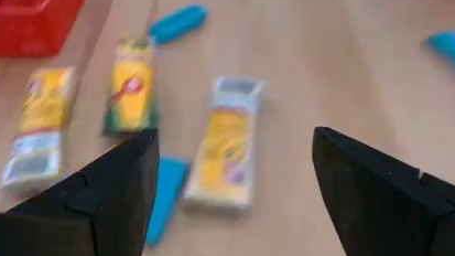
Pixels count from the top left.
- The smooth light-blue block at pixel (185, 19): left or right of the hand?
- Left
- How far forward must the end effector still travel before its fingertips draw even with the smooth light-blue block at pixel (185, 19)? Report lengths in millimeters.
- 234 mm
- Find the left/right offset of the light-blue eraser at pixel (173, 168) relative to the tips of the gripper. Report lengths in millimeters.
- Left by 28 mm
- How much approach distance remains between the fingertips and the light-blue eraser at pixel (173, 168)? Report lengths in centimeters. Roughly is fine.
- 9 cm
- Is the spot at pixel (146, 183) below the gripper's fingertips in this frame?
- Yes
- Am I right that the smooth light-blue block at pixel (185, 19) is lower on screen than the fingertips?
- No
